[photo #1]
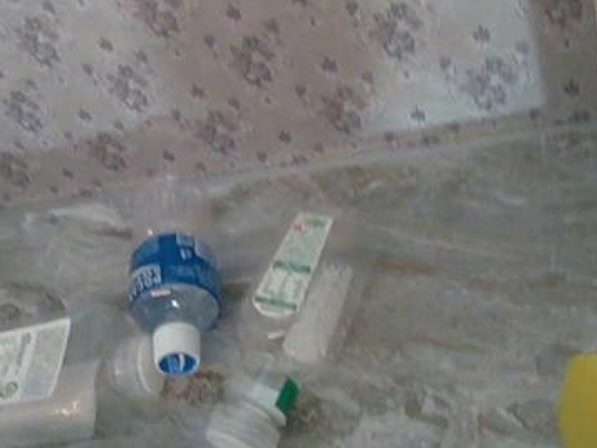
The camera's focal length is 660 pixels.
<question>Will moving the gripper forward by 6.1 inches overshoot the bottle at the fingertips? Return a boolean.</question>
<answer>false</answer>
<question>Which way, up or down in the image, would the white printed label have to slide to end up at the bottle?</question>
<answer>up</answer>
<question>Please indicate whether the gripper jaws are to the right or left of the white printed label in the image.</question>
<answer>right</answer>
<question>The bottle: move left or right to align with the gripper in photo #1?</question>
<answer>right</answer>
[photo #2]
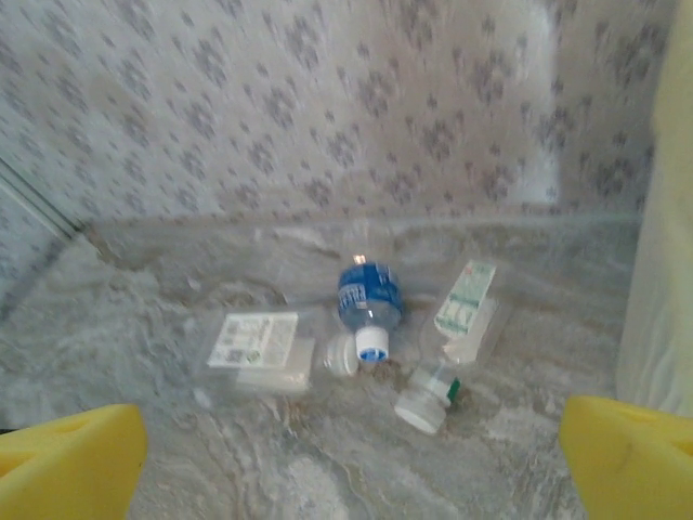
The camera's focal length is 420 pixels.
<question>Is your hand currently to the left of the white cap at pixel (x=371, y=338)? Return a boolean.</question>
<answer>true</answer>
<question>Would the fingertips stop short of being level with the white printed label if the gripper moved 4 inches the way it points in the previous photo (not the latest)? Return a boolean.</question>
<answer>true</answer>
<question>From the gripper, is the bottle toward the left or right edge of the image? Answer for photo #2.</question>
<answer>right</answer>
